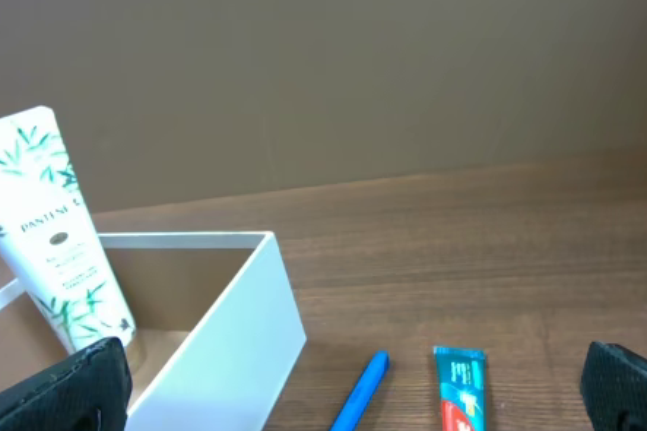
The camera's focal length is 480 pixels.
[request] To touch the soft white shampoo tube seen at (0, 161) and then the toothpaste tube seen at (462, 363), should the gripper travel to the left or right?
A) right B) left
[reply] A)
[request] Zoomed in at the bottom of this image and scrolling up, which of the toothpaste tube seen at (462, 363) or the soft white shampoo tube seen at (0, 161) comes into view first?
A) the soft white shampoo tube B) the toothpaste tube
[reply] B)
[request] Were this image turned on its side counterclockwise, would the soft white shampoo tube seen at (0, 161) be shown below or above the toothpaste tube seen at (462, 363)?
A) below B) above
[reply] A)
